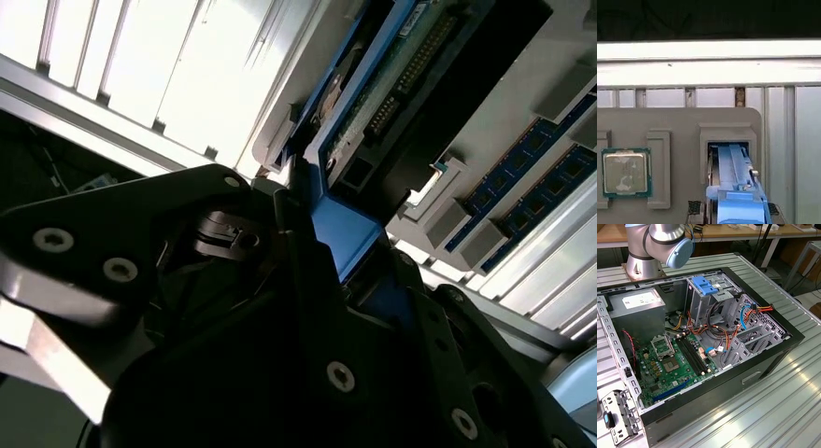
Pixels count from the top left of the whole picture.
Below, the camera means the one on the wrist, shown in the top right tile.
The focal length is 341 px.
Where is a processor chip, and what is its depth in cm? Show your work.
Pixel: (627, 171)
Edges: (601, 173), (650, 172)
Span in the image = √((650 - 601)² + (173 - 172)²) = 49 px
Real span ≈ 3.7 cm
Distance = focal length · real span / span in the image = 341 · 3.7 / 49 = 25.7 cm
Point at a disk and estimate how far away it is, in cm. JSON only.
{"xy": [737, 204], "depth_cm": 12.9}
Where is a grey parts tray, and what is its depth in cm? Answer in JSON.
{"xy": [631, 119], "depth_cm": 26.4}
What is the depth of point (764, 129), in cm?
27.5
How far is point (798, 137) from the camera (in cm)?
27.5
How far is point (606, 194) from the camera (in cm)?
25.6
